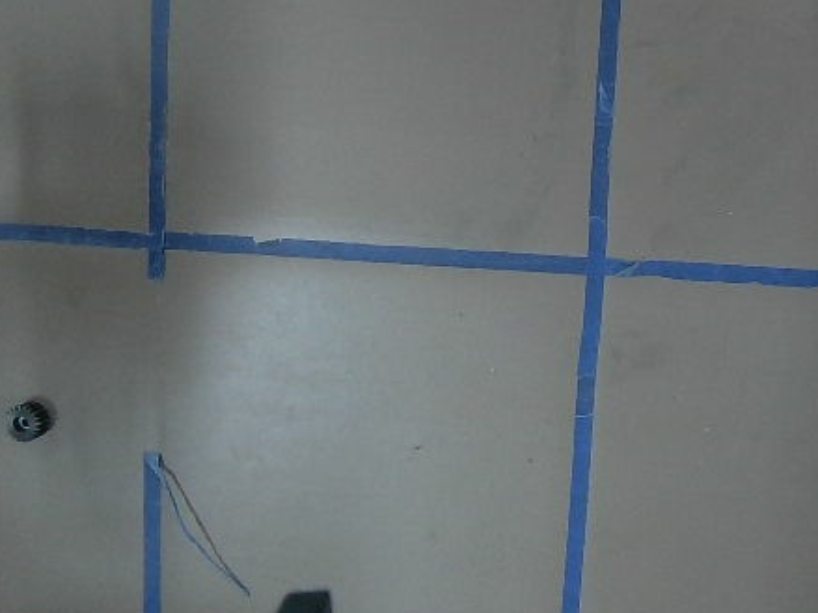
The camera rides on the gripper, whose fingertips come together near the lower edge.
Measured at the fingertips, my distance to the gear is 446 mm.
